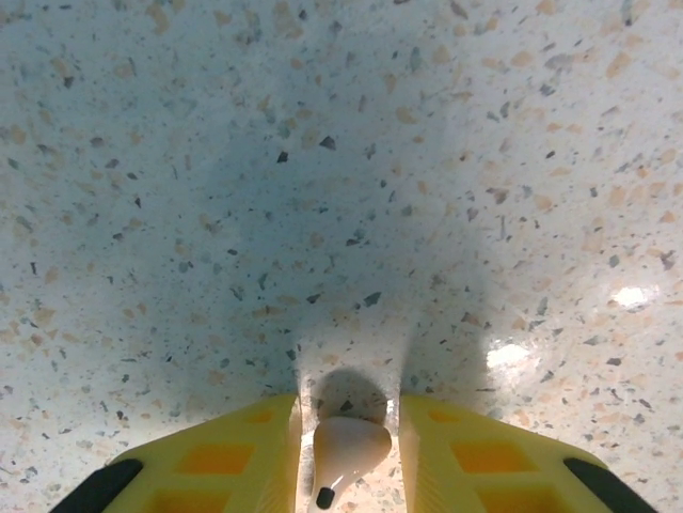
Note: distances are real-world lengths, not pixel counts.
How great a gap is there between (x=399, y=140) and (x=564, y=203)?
0.032 metres

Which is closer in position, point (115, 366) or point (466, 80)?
point (466, 80)

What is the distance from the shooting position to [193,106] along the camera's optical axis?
7.3 centimetres

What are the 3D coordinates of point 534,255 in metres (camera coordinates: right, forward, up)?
(0.037, 0.080, 0.001)

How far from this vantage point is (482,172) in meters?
0.075

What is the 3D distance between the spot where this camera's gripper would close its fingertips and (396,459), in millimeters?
17

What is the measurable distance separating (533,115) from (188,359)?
0.083 meters

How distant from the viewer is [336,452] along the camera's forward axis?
8.4cm

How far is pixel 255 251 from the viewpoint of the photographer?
0.081 m

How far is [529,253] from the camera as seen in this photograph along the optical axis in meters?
0.079

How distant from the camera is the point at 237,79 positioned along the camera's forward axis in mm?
71

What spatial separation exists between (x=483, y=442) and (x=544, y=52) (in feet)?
0.215

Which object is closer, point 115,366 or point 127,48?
point 127,48

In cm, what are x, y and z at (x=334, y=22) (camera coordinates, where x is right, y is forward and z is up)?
(-0.1, 6.8, 3.9)

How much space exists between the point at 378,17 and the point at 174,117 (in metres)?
0.039

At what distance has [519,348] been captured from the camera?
8.6cm

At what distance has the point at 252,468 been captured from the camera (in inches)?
2.43

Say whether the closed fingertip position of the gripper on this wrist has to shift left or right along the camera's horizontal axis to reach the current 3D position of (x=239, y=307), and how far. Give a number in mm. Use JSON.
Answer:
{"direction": "left", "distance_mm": 23}

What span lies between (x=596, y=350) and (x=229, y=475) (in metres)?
0.074

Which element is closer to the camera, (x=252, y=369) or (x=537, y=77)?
(x=537, y=77)

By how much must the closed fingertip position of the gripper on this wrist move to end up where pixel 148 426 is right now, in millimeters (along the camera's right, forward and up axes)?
(-47, 4, -4)

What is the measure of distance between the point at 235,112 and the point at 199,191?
0.053ft

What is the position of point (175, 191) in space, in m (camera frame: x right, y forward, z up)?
(-0.031, 0.078, 0.013)

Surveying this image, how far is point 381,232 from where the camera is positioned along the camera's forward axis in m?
0.079

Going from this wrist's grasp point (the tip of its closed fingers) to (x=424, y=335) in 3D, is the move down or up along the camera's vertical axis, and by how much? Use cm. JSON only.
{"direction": "up", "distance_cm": 1.9}
